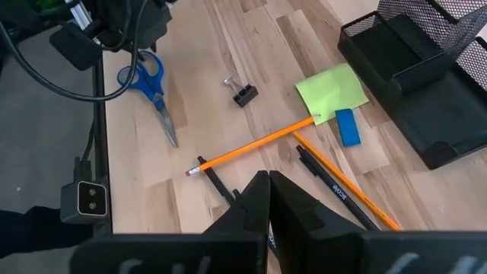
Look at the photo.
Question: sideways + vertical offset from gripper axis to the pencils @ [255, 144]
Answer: Left: 0.1 inches, then down: 2.5 inches

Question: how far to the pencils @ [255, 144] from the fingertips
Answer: Approximately 8.2 inches

